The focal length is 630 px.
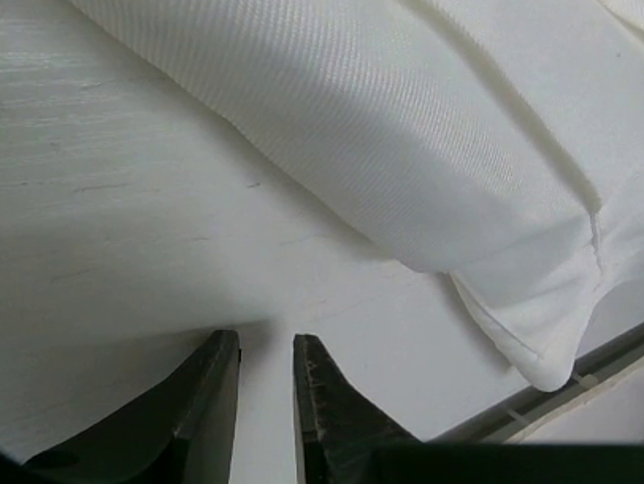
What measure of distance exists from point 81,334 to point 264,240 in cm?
4.4

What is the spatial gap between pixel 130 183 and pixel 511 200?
0.092 metres

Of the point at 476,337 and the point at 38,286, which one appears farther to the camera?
the point at 476,337

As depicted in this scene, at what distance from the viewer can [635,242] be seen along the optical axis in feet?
0.733

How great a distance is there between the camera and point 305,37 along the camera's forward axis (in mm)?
106

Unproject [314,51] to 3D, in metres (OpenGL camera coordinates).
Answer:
(-0.001, 0.032, -0.108)

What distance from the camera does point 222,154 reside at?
122mm

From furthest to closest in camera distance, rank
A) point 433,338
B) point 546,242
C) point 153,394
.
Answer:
point 433,338, point 546,242, point 153,394

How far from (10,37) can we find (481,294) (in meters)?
0.147

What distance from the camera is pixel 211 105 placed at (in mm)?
114

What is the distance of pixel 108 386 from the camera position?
0.131 m

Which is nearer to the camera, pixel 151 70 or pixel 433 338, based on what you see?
pixel 151 70

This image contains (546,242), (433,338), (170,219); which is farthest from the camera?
(433,338)

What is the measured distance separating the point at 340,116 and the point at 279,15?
2.3cm

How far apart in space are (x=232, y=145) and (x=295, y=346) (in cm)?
4.4

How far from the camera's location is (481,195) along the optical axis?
5.83 inches

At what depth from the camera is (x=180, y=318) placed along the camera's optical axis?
0.135m

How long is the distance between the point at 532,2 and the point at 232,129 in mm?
80

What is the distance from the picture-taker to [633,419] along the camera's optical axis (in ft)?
1.394

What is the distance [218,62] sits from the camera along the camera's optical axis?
0.341ft

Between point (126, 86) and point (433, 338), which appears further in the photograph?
point (433, 338)

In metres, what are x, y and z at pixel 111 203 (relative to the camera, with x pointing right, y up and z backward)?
(-0.038, 0.007, -0.111)

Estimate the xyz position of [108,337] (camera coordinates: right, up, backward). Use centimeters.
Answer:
(-4.4, -2.0, -12.5)
